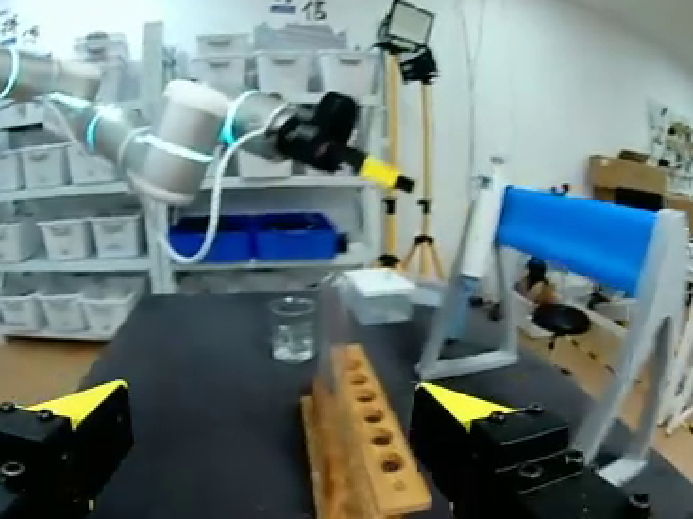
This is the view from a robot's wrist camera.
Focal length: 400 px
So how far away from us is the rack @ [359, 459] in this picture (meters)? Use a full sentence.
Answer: From the viewpoint of this photo, the rack @ [359, 459] is 0.279 m away.
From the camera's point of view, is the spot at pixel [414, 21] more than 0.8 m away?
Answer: Yes.
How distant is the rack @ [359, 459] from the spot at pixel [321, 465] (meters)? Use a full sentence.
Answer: The Euclidean distance from the spot at pixel [321, 465] to the rack @ [359, 459] measures 0.078 m.
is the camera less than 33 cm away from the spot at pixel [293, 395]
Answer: No.
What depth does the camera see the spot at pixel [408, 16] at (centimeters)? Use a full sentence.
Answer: The spot at pixel [408, 16] appears at a camera distance of 163.9 cm.
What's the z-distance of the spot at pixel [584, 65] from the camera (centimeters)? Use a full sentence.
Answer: The z-distance from the camera to the spot at pixel [584, 65] is 276.3 cm.
